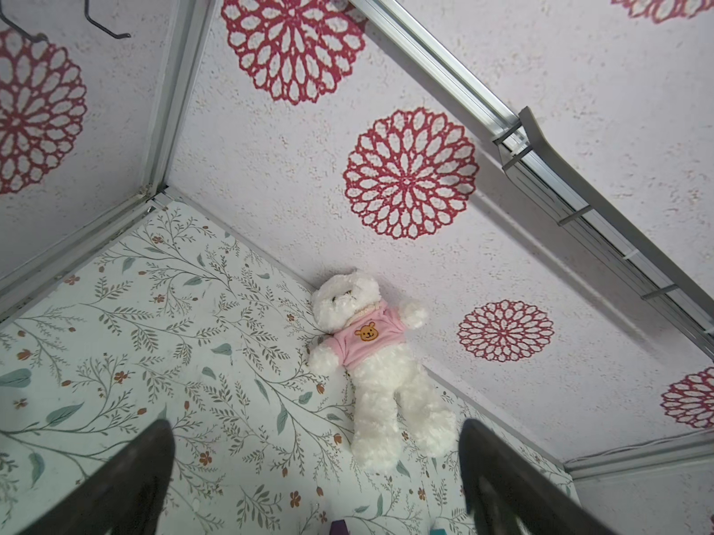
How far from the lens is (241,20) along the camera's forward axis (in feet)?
1.321

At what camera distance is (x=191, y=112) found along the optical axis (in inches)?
18.89

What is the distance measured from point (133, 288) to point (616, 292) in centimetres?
77.3

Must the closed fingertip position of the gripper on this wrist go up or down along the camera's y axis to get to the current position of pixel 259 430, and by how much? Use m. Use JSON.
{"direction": "down", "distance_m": 0.156}

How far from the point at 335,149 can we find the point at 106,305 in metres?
0.391

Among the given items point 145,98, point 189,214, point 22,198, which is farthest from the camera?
point 189,214

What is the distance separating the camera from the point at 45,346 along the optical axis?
0.293m

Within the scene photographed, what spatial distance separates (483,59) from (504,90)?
4.6 centimetres

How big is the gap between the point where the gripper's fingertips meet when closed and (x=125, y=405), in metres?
0.349

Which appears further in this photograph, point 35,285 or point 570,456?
point 570,456

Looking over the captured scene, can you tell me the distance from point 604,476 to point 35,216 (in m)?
1.215

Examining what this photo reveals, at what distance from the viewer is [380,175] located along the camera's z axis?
50.1cm

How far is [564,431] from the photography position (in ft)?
2.566

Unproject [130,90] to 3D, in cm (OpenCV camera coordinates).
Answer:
(-31.5, -23.2, 37.8)

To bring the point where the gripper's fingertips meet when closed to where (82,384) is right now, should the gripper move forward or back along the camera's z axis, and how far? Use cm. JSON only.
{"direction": "forward", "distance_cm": 20.3}

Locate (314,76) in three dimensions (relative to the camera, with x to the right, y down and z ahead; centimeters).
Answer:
(-6.5, -26.2, 43.0)

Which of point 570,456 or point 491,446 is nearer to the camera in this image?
point 491,446

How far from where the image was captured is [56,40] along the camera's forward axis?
0.833 ft

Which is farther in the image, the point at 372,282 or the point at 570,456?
the point at 570,456

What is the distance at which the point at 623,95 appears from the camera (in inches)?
15.84

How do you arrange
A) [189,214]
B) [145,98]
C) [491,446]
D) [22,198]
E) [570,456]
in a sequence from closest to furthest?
1. [491,446]
2. [22,198]
3. [145,98]
4. [189,214]
5. [570,456]

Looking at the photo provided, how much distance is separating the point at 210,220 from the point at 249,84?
0.237 metres

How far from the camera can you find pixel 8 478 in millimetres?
231

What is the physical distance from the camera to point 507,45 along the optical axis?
38.5 centimetres

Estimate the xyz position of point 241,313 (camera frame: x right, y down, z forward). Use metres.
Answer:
(-0.194, 0.071, 0.475)

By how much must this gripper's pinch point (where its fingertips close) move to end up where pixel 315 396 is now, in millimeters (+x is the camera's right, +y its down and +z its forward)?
(-58, 143, 381)

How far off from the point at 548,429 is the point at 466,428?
877mm
